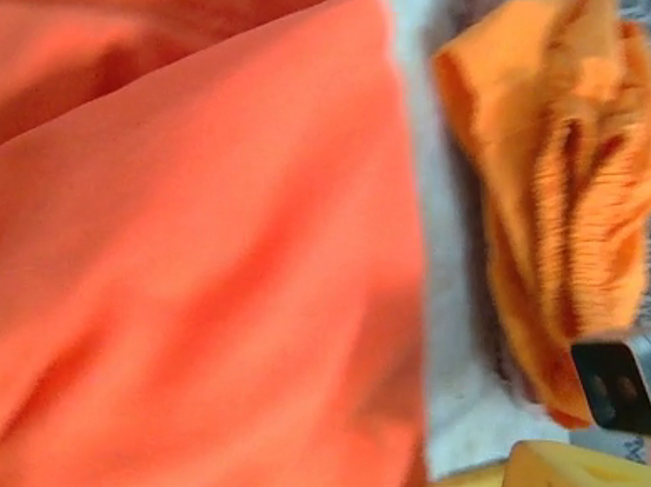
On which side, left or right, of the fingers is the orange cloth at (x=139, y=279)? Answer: Left.
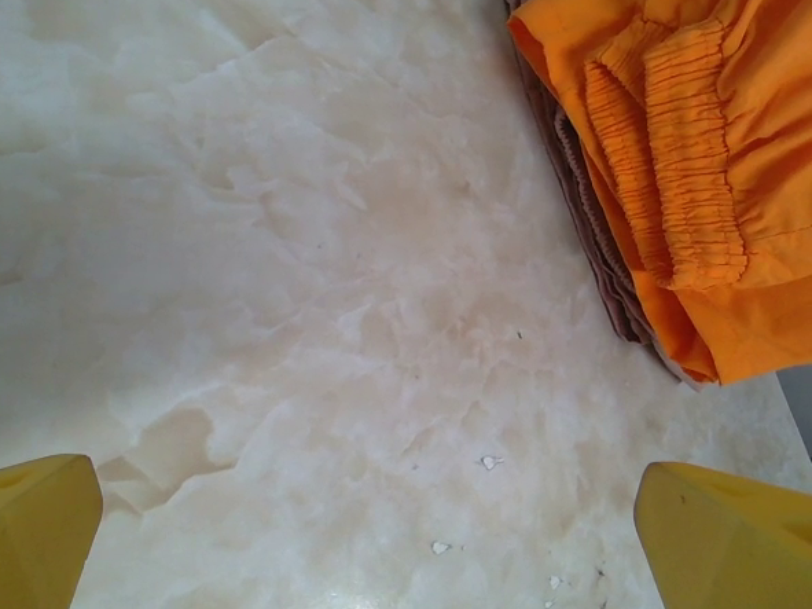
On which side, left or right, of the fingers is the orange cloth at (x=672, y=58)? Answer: Right.
